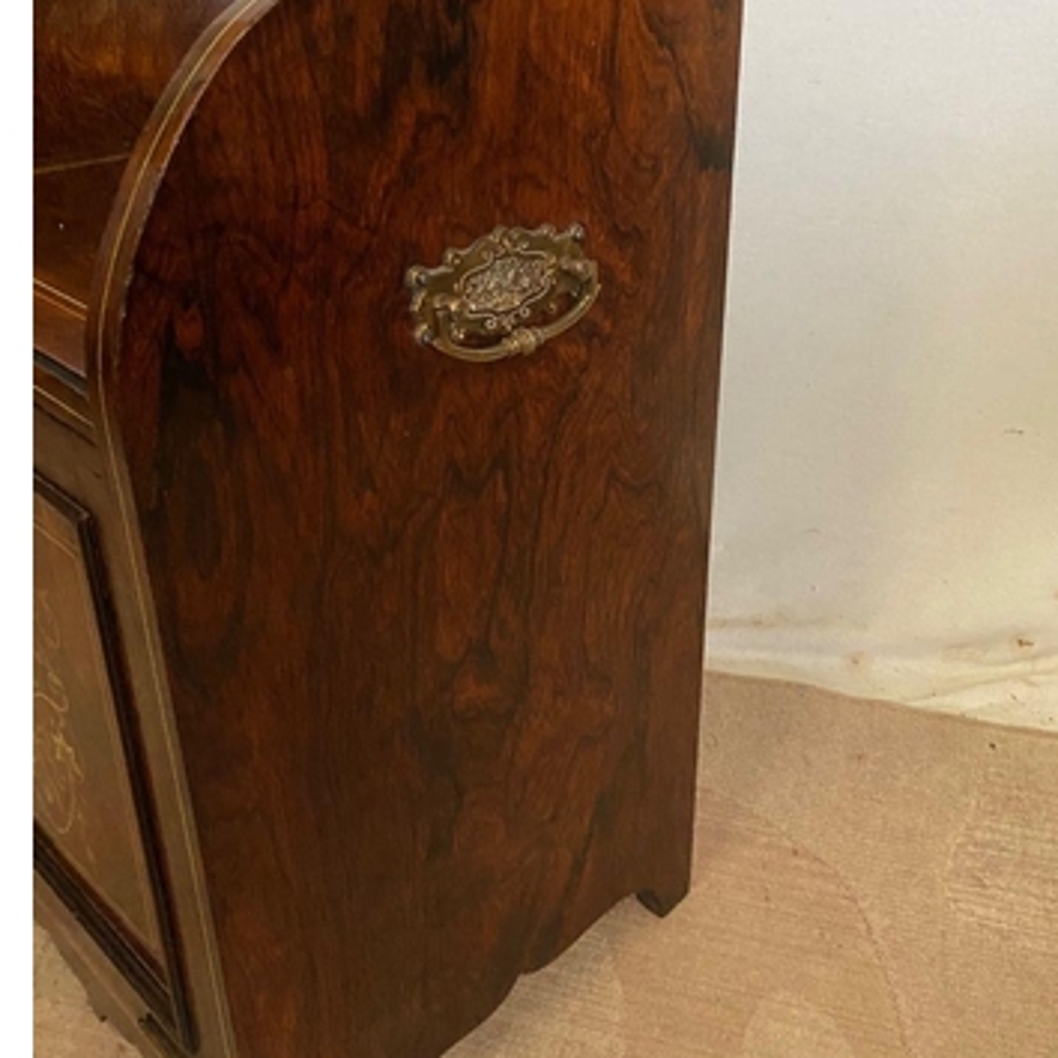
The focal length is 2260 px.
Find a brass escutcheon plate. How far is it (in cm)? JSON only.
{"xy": [503, 294], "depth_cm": 121.5}
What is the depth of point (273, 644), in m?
1.159
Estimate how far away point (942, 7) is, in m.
1.631
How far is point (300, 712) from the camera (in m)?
1.191
